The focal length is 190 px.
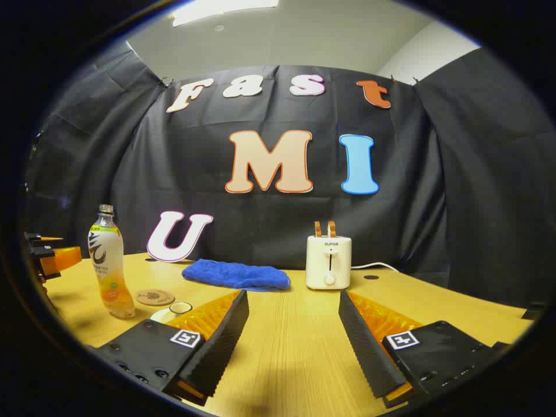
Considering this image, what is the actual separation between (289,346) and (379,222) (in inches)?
26.38

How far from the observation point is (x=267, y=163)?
2.825ft

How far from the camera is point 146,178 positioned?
0.979 meters

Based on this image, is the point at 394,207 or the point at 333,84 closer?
the point at 394,207

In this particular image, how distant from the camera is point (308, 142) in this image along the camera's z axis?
84.7 cm

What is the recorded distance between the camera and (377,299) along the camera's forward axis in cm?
36.2

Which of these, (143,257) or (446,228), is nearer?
(446,228)

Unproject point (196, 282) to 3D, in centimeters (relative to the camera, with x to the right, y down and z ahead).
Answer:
(-27.0, 26.5, 51.3)

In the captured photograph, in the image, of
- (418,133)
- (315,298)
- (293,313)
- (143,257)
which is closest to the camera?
(293,313)

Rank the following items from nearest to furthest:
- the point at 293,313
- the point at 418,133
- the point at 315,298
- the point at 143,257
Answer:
the point at 293,313, the point at 315,298, the point at 418,133, the point at 143,257

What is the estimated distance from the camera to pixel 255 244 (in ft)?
2.794

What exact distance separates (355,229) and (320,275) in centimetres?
35.4

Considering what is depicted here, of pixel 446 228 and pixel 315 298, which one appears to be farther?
pixel 446 228

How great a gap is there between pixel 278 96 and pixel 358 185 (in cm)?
74.2

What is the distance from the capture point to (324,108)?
853 mm

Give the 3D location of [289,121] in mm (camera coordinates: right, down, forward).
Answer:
(50, -517, 875)

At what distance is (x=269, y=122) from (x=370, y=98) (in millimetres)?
608

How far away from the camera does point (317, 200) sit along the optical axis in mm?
812

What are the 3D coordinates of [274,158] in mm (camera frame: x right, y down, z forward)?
(-19, -272, 863)

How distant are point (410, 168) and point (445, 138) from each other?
0.277 metres

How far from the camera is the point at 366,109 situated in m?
0.791

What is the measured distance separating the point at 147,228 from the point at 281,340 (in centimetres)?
108.5

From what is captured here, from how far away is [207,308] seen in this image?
0.368 feet
